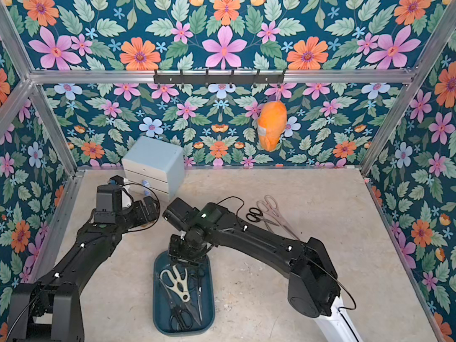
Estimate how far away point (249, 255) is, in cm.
62.4
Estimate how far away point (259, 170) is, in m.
1.232
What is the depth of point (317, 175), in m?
1.222
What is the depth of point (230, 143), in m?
1.179
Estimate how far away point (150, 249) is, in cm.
99.2
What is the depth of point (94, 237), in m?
0.622
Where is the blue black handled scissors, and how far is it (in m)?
(176, 320), 0.846 m
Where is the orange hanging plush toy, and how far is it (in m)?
(272, 125), 0.988 m
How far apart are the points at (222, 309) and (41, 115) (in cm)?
86.6
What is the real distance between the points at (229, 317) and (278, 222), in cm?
37.4
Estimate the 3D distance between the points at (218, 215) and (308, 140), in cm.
67.9
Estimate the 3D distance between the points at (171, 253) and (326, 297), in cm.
37.5
